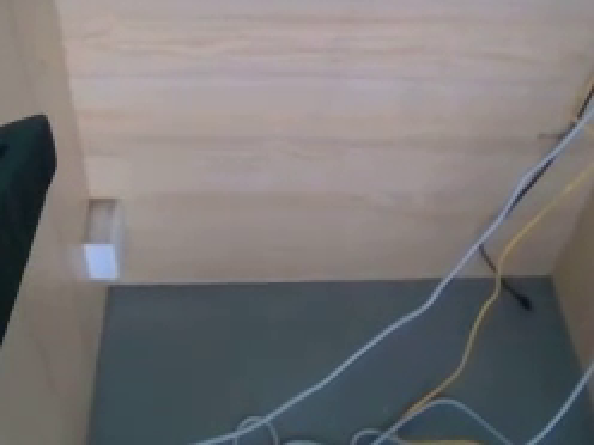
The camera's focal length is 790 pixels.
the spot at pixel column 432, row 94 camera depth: 997mm
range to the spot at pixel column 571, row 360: 1220mm
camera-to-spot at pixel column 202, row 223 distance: 1159mm
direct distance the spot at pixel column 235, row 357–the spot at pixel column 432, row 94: 482mm
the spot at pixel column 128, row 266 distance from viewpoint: 1215mm
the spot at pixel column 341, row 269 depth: 1268mm
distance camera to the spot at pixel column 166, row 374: 1159mm
